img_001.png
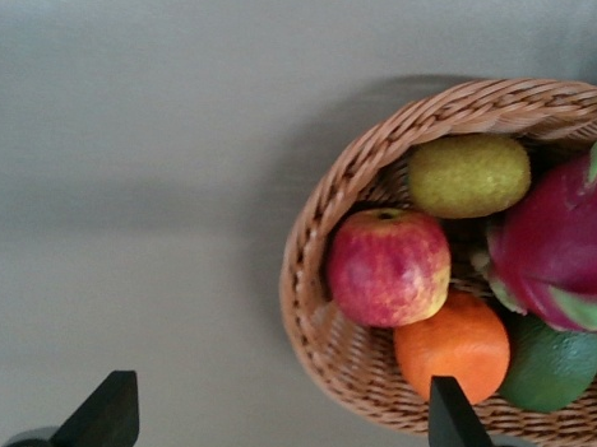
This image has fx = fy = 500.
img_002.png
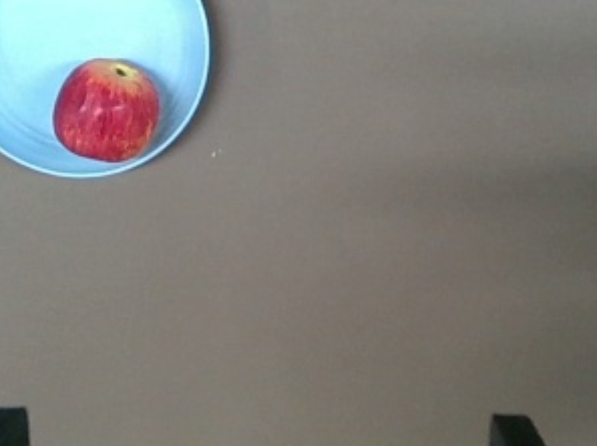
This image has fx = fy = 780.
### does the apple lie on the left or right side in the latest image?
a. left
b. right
a. left

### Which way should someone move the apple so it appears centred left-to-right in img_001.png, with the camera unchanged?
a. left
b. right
a. left

